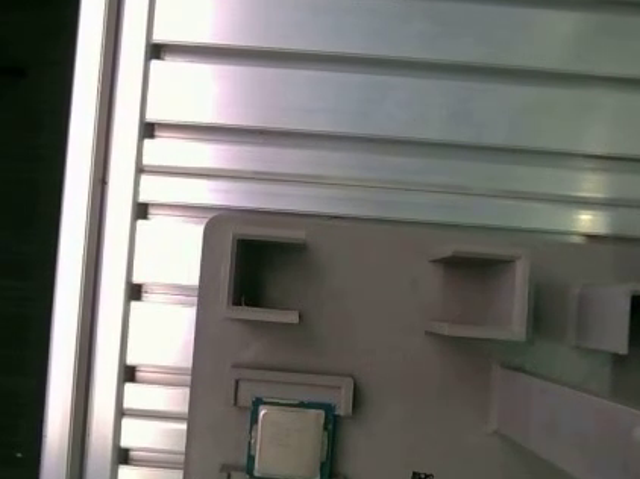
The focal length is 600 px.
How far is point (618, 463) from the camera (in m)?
0.178
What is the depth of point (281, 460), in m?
0.269
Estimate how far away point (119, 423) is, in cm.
29.2
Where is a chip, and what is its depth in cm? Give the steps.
Location: (290, 431)
Endpoints: (250, 437), (332, 444)
Span in pixels = √((332 - 250)² + (444 - 437)²) = 82 px
Physical span ≈ 3.7 cm
Depth = focal length × physical span / span in pixels = 600 × 3.7 / 82 = 27.1 cm
